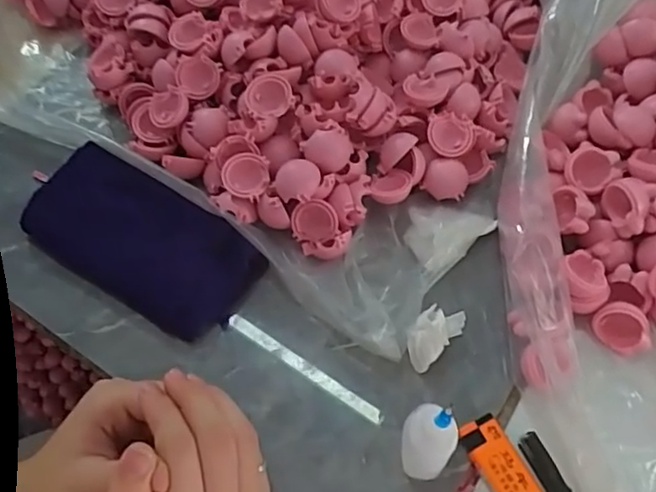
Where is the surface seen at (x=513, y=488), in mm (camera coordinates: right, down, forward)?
(98, 128, 325)

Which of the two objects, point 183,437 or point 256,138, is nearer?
point 183,437

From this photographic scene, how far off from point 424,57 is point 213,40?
14.7 centimetres

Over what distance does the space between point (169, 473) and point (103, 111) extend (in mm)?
274

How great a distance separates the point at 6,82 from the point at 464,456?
0.403 m

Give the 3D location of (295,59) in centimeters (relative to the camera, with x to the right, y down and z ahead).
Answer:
(-2.2, -12.6, 41.8)

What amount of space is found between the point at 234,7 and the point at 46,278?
22.3cm

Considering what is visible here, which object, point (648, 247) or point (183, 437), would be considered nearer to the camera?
point (183, 437)

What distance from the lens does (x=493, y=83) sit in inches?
17.04

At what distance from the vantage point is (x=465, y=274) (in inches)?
15.33

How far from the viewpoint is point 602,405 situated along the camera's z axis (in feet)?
1.131

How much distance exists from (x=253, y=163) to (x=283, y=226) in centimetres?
4.4

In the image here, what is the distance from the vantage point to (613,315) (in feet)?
1.180

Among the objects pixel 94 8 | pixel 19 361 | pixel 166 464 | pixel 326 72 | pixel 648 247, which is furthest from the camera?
pixel 19 361

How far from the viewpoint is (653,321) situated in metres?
0.368

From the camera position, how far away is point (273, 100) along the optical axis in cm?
39.4

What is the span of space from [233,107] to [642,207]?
260mm

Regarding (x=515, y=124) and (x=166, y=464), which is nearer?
(x=166, y=464)

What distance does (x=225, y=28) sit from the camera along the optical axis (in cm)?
41.8

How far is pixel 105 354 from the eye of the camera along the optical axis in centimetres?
37.3

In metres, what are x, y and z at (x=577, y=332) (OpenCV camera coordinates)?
(0.150, 0.052, 0.371)

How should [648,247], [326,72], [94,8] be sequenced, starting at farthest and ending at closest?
[94,8], [326,72], [648,247]

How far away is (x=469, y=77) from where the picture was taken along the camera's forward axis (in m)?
0.427
